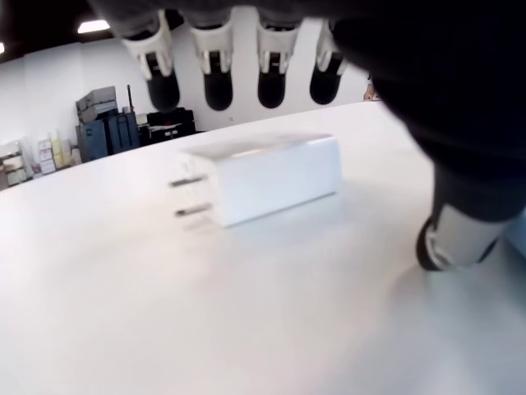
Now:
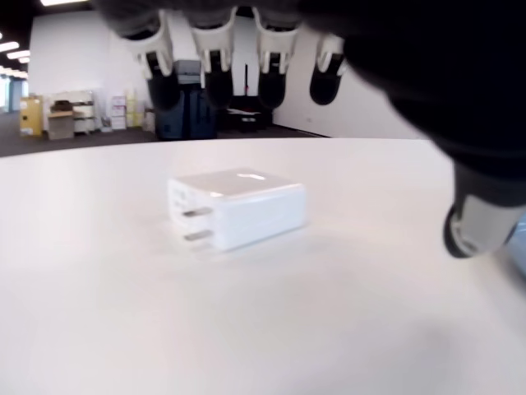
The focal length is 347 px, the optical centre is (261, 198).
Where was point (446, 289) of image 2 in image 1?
[451, 347]
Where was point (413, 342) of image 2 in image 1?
out of view
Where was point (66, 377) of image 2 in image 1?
out of view
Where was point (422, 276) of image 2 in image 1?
[387, 324]
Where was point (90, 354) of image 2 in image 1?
out of view
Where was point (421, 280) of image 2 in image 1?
[385, 338]
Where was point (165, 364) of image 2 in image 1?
out of view
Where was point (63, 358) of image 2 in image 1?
out of view
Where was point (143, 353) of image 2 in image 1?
out of view
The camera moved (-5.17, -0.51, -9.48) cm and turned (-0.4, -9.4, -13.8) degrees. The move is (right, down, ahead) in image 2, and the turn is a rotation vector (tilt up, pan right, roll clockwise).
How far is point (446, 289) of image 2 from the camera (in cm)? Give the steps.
In image 1: (451, 347)
Lens distortion: too large to triangulate
Depth by eye ~ 14.4 cm
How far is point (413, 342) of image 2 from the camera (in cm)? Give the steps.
In image 1: out of view, so can't triangulate
Depth by eye ~ 10.8 cm
